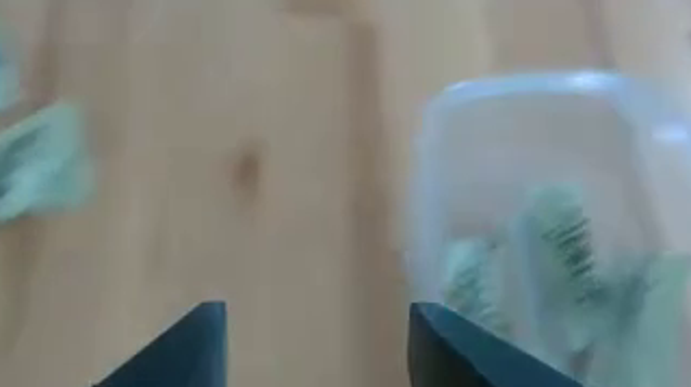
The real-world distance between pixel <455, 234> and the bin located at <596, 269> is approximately 4 cm.
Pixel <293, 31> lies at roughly 26 cm from the camera.
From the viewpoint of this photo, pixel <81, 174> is 22 cm away.
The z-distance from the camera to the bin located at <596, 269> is 23 cm.
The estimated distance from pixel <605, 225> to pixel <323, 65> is 11 cm.
